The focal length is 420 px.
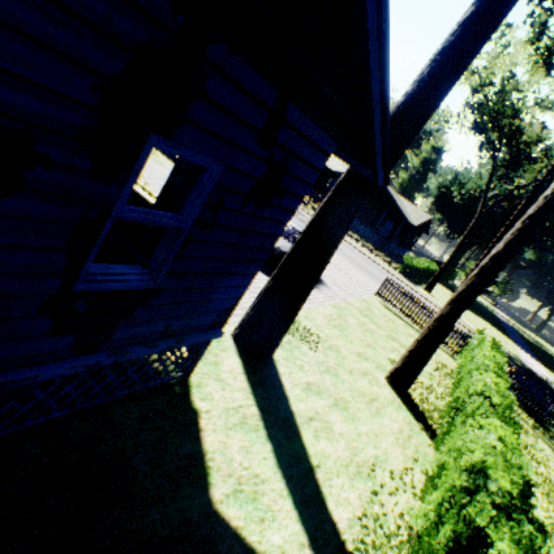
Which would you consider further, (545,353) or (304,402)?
(545,353)

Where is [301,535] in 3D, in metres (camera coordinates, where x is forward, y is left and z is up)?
(5.43, -0.35, -3.43)

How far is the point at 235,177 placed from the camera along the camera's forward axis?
4778 millimetres

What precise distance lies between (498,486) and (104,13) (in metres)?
6.83

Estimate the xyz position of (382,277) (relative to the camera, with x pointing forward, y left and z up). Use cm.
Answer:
(2963, -778, -2)

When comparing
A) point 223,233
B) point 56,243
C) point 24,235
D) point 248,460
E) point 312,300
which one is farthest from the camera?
point 312,300

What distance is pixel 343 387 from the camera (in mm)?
10032

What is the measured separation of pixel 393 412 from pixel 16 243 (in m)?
9.27

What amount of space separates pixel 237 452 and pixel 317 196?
60.5 m

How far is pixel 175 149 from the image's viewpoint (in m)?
3.87

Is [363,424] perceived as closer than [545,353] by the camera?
Yes

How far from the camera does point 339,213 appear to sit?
26.7ft

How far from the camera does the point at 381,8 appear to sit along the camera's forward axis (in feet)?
12.5

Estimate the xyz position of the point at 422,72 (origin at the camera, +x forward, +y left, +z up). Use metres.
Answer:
(7.59, -2.74, 3.80)

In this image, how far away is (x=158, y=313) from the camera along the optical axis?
530 centimetres

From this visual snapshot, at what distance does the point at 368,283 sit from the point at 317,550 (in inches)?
762

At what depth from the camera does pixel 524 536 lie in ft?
16.7

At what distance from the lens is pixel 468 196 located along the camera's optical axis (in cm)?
5334

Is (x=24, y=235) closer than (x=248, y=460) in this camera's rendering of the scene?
Yes

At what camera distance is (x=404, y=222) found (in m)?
47.6

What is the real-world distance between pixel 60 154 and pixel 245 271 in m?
3.46

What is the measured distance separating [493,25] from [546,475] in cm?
1275

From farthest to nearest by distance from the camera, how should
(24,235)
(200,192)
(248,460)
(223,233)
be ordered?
(248,460), (223,233), (200,192), (24,235)
